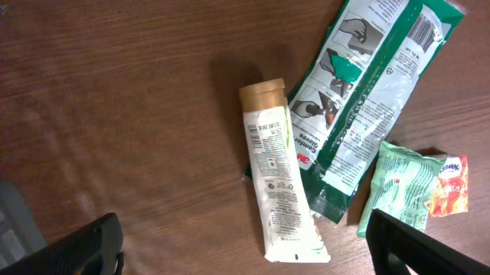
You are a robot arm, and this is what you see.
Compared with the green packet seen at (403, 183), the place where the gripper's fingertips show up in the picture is lower.
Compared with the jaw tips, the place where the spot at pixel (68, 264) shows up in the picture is lower.
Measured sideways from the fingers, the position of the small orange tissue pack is 261 millimetres to the right.
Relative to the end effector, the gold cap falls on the right.
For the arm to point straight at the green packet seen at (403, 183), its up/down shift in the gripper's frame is 106 millimetres down.
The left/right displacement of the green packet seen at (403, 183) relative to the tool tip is 188 millimetres to the right.
